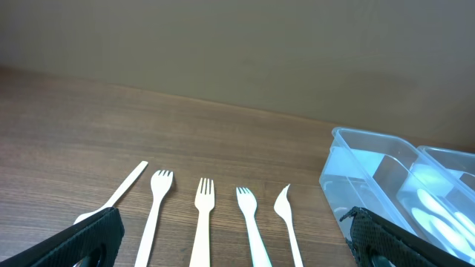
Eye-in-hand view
offset to the narrow handle seen at (198, 251), gripper frame (millimetres) = 42 to the left, 157 down and 106 forward
